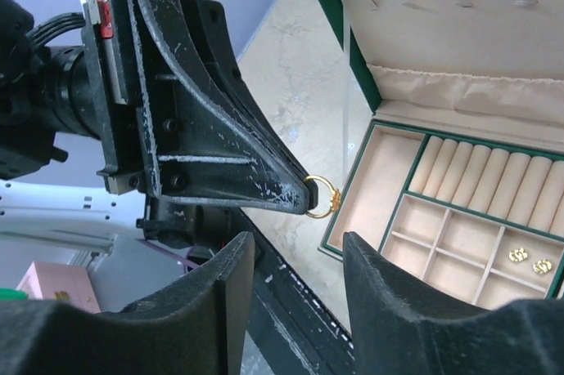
If the photo were a map with north at the top, would the charm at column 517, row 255 be north of the box lid?
no

Looking from the bottom of the picture upward, is the charm seen earlier than the box lid?
yes

